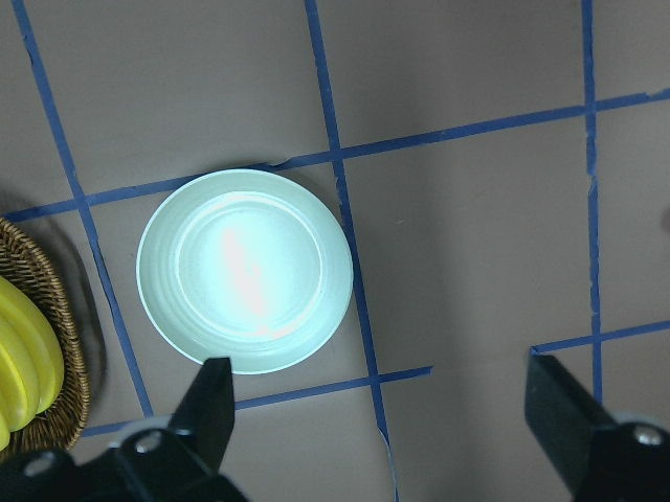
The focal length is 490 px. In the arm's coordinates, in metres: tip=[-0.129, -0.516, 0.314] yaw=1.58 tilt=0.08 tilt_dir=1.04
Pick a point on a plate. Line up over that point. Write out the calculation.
Plate: at (245, 276)
Going straight down, the gripper lands at: (339, 209)
Gap right in the image ≈ -0.092 m
Gap up in the image ≈ -0.062 m
Image right, in the arm's axes = (cos(yaw), sin(yaw)) = (cos(1.58), sin(1.58)) = (-0.009, 1.000)
Image up, in the arm's axes = (-sin(yaw), cos(yaw)) = (-1.000, -0.009)
Move = gap right · image right + gap up · image up = -0.092 · (-0.009, 1.000) + (-0.062) · (-1.000, -0.009) = (0.063, -0.091) m
Goal = tip + move = (-0.129, -0.516) + (0.063, -0.091) = (-0.066, -0.607) m
Length of the move = √(0.063² + (-0.091)²) = 0.111 m
Lined up before moving (within 0.02 m)? 0.111 ≥ 0.02, so no
